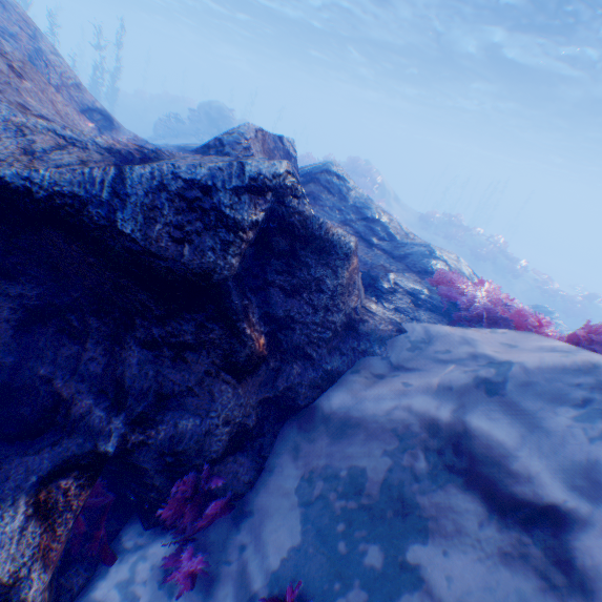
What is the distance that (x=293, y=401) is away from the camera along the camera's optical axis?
394 cm

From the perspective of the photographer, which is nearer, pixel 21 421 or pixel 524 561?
pixel 524 561

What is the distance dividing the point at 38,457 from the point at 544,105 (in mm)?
35233

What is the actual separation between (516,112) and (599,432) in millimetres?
36633

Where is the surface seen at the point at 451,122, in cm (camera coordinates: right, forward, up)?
(1952, 4301, 2327)

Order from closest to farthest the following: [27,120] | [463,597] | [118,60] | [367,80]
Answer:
[463,597] → [27,120] → [118,60] → [367,80]

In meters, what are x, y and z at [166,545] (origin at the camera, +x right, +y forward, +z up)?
(-1.27, 3.24, -2.30)

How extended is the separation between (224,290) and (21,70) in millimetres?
3772

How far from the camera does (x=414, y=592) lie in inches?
107

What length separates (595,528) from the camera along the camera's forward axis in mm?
2590

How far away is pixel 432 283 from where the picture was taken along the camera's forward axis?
231 inches

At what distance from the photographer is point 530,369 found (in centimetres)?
347

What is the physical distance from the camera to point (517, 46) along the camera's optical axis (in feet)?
60.4

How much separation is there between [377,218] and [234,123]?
18.5m

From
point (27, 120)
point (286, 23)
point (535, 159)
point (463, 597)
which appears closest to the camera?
point (463, 597)

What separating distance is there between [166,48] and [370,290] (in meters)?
90.3

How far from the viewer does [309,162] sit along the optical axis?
2328 centimetres

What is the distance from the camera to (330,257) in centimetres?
394

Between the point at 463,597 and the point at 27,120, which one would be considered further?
the point at 27,120

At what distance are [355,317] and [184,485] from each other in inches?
104

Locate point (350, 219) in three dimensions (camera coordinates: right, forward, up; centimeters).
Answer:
(98, 659, 163)

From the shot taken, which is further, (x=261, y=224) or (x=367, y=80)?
(x=367, y=80)

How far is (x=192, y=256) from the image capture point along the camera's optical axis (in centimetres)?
277
